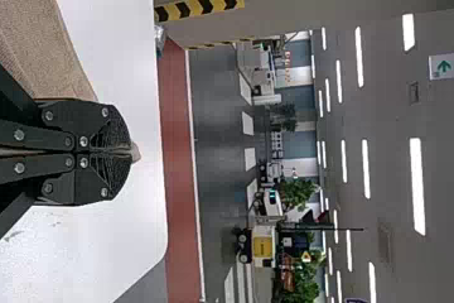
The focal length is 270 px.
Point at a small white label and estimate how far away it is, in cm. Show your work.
Position in the image: (443, 62)
Edge pixels: (442, 54), (445, 79)
Size in pixels = √((445 − 442)² + (79 − 54)²) = 25 px
True size ≈ 23.7 cm
Distance = focal length × true size ÷ size in pixels = 270 × 23.7 ÷ 25 = 256.0 cm
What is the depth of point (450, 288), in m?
2.97
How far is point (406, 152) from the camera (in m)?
3.89
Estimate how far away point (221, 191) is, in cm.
436.2
